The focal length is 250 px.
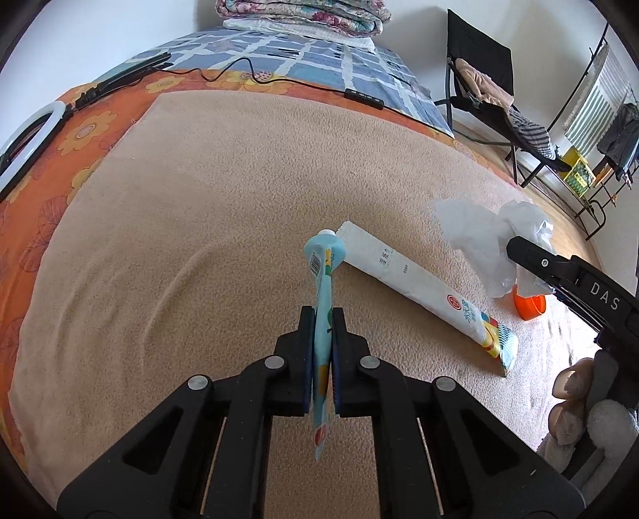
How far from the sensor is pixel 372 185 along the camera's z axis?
8.45 inches

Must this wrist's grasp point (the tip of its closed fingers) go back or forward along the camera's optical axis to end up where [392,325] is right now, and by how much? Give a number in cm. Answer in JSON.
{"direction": "forward", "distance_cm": 2.0}

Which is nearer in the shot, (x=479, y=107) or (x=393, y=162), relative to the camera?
(x=393, y=162)

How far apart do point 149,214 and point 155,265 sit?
0.144 ft

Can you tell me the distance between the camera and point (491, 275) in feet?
0.486

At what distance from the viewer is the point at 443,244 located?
0.662 ft

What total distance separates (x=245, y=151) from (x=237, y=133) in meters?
0.032

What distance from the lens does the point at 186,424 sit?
0.153 ft

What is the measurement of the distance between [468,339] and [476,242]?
76 millimetres

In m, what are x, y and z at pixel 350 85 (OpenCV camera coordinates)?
(0.063, -0.353, 0.434)

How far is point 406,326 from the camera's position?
15.3cm

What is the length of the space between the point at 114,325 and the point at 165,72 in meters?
0.453

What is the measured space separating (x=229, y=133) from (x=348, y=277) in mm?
176

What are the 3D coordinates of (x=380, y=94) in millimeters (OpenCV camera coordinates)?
(131, -343, 446)

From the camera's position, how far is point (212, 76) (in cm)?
29.7

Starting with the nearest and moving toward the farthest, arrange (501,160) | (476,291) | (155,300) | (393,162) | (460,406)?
1. (460,406)
2. (155,300)
3. (476,291)
4. (393,162)
5. (501,160)

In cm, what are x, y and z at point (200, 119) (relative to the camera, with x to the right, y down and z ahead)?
(-12.7, -13.9, 21.1)

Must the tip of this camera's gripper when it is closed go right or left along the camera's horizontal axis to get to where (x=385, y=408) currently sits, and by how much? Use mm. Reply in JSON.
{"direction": "right", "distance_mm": 18}

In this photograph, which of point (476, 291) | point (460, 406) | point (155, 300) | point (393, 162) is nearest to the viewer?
point (460, 406)

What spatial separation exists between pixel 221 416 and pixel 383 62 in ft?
3.421

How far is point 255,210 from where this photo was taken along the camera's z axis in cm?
17.0

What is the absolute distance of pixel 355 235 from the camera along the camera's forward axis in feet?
0.552

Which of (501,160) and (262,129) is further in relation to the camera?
(501,160)

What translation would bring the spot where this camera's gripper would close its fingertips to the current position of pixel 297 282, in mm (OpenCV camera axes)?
(-14, -16, 20)

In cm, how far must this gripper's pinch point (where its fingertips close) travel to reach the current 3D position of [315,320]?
2.7

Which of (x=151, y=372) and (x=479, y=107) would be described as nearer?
(x=151, y=372)

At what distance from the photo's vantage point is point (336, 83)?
16.67 inches
